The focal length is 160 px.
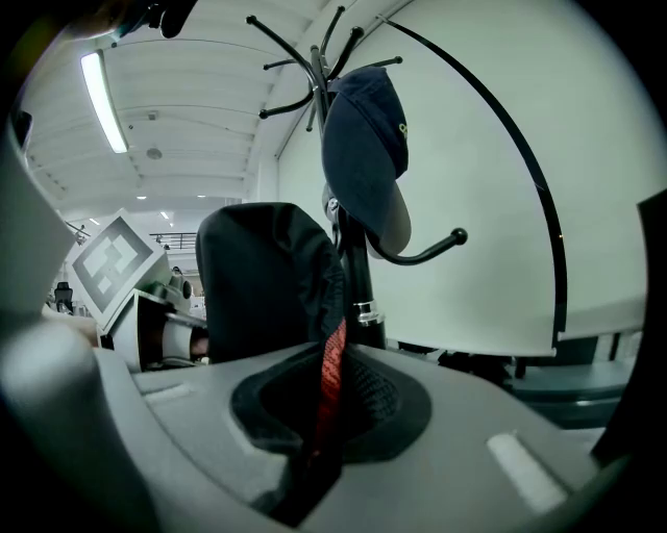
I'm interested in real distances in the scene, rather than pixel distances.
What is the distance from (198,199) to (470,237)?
18.040 feet

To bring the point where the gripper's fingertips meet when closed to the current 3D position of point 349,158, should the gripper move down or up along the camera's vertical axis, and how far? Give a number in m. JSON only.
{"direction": "up", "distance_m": 0.138}

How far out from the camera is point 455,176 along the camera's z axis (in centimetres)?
35.4

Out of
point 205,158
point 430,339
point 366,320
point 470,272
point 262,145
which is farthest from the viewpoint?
point 205,158

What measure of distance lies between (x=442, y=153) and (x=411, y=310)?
0.525 meters

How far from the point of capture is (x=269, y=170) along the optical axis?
162.5 centimetres

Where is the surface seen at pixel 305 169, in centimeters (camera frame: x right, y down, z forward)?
(-22.4, -74.6, 110.3)

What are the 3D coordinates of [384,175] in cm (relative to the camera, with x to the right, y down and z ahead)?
(4.5, -8.2, 12.9)

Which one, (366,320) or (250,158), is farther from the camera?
(250,158)

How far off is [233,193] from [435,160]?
9.723 feet

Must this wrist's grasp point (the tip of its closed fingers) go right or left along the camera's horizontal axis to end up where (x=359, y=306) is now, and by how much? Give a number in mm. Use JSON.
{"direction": "right", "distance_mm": 32}

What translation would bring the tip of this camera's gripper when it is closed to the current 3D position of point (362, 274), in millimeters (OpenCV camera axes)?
(35, -43, 52)

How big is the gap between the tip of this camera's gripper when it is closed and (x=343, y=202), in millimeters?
103

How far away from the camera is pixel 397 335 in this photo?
1.776 feet

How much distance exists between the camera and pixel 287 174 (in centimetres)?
144.2

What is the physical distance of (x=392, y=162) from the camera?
133mm

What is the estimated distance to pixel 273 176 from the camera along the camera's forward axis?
1640 mm

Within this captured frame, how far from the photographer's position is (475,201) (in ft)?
1.057

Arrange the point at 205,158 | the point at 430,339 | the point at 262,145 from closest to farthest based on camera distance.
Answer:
the point at 430,339 < the point at 262,145 < the point at 205,158

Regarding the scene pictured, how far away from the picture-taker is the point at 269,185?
63.40 inches

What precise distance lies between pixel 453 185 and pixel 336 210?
43.8cm

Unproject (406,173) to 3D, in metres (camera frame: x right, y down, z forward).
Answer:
(0.253, -0.322, 0.479)

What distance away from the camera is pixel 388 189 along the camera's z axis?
0.452 ft

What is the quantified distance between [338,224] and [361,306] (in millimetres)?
88

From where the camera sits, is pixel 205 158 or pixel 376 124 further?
pixel 205 158

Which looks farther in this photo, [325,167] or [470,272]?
[470,272]

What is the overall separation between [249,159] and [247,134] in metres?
0.415
